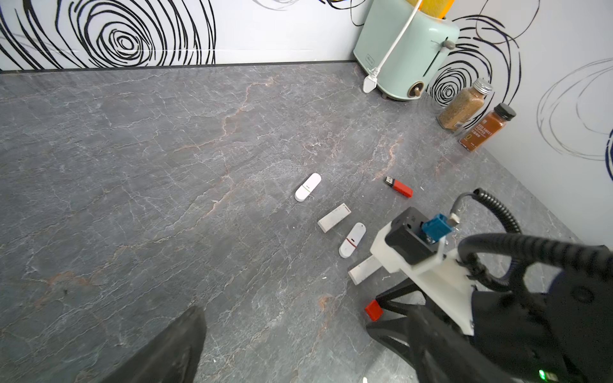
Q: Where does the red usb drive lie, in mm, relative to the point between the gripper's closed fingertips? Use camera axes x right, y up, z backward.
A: [171, 62, -292]
